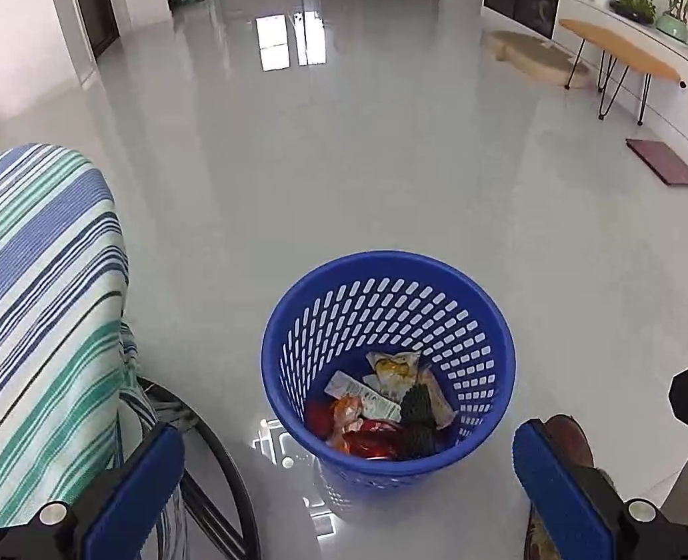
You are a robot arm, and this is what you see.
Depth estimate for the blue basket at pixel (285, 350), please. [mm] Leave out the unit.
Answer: 444
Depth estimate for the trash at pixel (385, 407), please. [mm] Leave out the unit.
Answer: 557
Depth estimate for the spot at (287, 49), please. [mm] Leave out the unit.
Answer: 1789
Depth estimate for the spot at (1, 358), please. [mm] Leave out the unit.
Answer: 151
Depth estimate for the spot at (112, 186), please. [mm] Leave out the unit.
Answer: 1075
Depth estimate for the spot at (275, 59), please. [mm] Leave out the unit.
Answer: 1697
